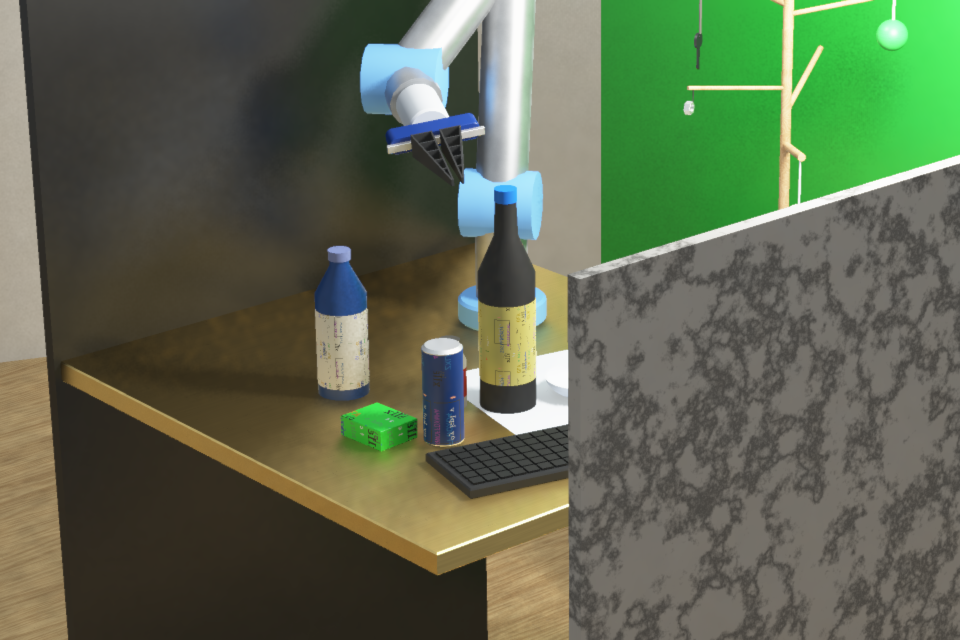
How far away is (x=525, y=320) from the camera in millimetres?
3568

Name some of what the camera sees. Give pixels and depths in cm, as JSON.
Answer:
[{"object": "bottle", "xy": [507, 315], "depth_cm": 355.6}, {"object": "can", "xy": [442, 392], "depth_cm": 347.2}]

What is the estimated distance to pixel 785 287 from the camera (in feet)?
10.110

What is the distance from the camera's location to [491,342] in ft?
11.734

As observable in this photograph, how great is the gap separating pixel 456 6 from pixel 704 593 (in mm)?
1047

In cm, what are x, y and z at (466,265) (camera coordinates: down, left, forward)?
(-8.3, 2.1, 416.3)

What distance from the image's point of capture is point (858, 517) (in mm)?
3278

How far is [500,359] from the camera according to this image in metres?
3.579

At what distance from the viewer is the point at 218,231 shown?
12.898 feet

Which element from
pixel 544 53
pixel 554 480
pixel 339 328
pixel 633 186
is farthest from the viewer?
pixel 544 53

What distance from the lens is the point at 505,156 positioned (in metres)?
3.843

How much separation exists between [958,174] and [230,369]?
1088 millimetres

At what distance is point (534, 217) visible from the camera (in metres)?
3.857

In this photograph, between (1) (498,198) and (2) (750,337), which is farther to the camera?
(1) (498,198)

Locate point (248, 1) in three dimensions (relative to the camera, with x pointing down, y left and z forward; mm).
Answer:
(-451, 328, 3859)

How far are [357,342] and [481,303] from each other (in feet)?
0.610

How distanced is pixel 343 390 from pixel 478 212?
0.358 metres

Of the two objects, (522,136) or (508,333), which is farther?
(522,136)
